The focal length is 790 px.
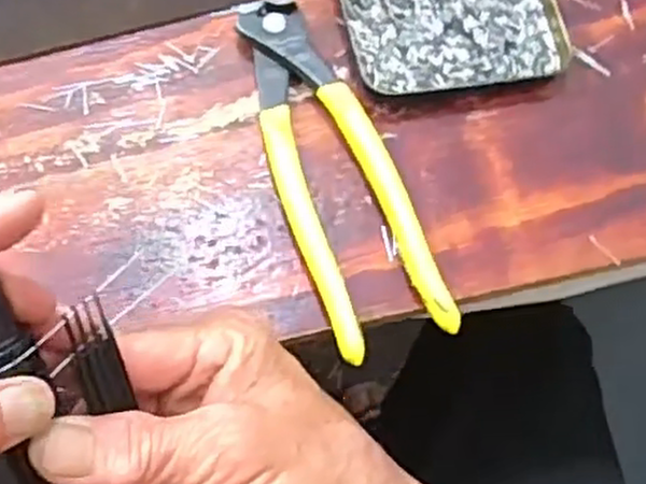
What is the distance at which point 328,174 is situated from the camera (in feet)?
1.154

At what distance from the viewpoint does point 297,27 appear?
14.04 inches

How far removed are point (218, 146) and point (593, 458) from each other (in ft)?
1.003

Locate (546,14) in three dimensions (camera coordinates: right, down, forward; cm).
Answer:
(10.0, -10.3, 37.5)

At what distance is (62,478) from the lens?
8.54 inches

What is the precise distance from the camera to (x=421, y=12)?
0.372 meters

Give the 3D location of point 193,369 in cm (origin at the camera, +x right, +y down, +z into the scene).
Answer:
(-4.3, 4.2, 25.3)

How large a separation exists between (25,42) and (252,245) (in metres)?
0.140

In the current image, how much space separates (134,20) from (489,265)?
0.193m

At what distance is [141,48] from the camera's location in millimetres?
356

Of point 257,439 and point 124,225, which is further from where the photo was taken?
point 124,225

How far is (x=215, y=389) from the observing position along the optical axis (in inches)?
9.96

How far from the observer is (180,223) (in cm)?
33.2

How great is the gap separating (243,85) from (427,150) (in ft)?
0.287

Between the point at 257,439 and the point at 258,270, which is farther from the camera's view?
the point at 258,270

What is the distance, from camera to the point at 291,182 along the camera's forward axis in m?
0.328

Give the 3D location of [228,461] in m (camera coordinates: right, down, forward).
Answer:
(-0.028, 0.064, 0.226)

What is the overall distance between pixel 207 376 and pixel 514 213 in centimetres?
16.1

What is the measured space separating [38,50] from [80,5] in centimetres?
2.8

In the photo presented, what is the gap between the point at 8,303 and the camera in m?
0.218
